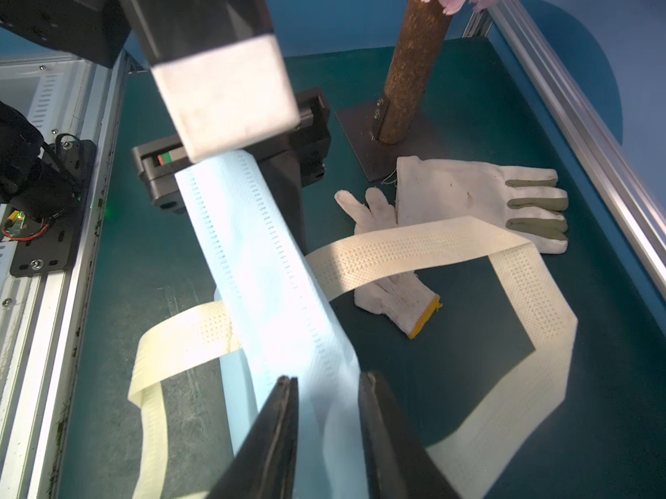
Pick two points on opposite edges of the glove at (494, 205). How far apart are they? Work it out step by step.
Physical size ≈ 24.6 cm
Edge pixels: (396, 196), (556, 212)
Size in the image = √((556 − 396)² + (212 − 196)²) = 161 px
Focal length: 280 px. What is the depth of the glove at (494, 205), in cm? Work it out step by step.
Distance = focal length × physical size / size in the image = 280 × 24.6 / 161 = 42.8 cm
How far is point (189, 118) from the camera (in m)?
0.07
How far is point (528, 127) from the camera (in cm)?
49.9
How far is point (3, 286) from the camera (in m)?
0.36
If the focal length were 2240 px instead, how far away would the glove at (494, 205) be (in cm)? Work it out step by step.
Distance = focal length × physical size / size in the image = 2240 × 24.6 / 161 = 342.3 cm
